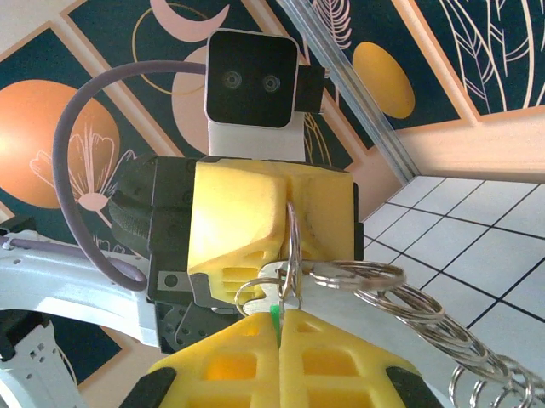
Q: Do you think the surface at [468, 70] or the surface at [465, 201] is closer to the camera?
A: the surface at [468, 70]
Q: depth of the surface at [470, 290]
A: 414mm
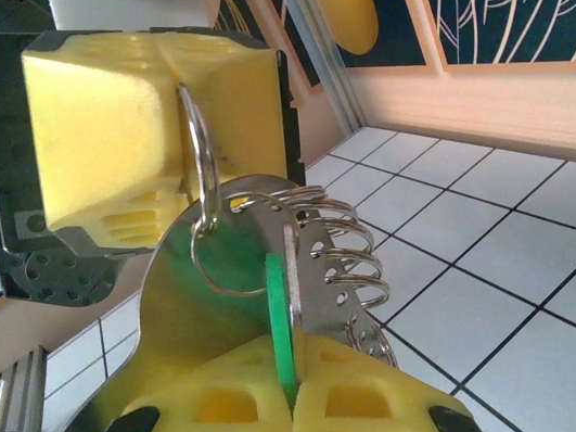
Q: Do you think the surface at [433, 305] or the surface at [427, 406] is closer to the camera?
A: the surface at [427, 406]
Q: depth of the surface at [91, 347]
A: 659mm
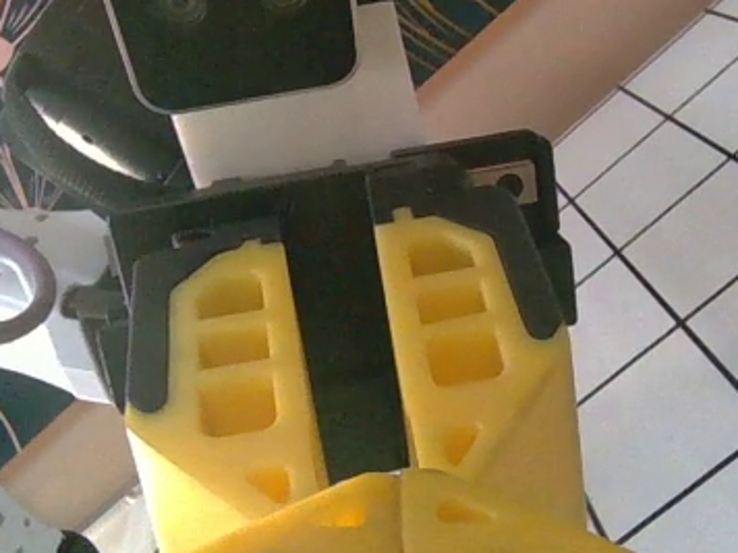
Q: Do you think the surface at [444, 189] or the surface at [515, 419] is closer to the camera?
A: the surface at [515, 419]
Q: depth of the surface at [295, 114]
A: 170mm
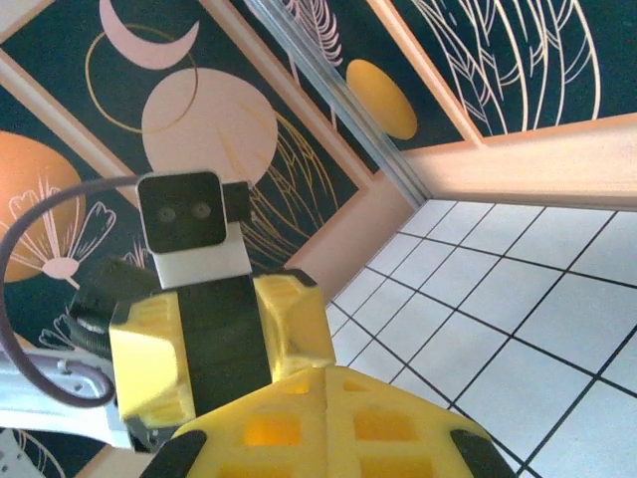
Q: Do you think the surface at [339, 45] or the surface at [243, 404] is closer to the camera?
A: the surface at [243, 404]
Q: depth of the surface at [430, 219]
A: 768mm
